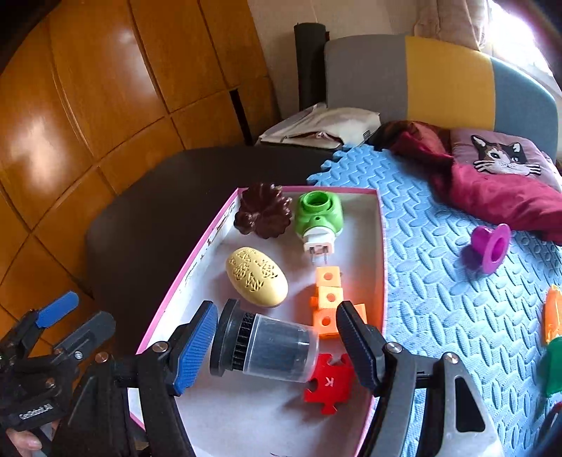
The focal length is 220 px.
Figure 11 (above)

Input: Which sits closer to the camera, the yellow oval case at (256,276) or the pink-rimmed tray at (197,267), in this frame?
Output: the yellow oval case
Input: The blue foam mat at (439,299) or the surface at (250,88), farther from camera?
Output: the surface at (250,88)
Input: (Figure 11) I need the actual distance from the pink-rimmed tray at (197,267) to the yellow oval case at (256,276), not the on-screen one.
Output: 8.4 centimetres
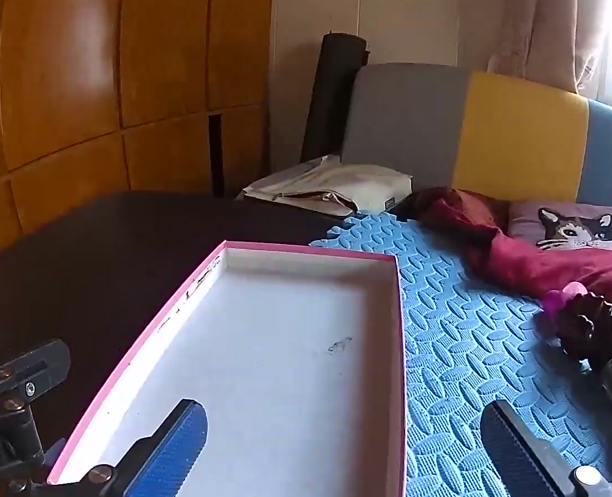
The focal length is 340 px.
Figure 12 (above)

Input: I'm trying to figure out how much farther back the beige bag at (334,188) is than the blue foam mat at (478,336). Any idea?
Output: 41.4 centimetres
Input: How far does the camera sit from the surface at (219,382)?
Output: 22.8 centimetres
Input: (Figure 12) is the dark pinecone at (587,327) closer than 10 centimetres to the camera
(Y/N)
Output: N
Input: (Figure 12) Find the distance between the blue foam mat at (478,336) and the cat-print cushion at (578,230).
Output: 58.0 centimetres
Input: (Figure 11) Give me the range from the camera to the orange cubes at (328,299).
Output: 16.2 centimetres
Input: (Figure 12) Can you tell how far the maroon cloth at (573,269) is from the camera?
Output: 32.4 centimetres
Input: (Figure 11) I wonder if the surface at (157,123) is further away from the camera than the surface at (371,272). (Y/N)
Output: Y
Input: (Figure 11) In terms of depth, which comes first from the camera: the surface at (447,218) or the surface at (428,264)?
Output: the surface at (428,264)
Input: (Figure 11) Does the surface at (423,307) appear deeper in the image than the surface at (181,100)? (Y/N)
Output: N
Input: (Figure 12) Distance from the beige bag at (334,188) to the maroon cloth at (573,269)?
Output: 47.0 centimetres
